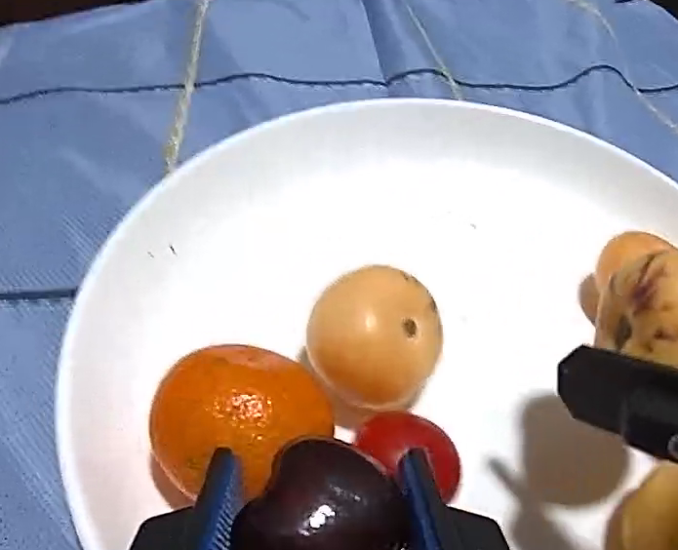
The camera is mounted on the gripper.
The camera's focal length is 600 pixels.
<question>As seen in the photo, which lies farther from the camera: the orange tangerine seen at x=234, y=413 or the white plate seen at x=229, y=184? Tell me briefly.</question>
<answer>Looks like the white plate.</answer>
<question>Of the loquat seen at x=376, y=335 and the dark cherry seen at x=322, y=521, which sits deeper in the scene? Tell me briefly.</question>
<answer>My answer is the loquat.</answer>
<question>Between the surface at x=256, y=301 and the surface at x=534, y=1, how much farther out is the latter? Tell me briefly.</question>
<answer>Approximately 23.8 cm.</answer>
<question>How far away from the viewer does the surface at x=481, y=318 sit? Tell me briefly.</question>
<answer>Roughly 20.7 cm from the viewpoint.</answer>
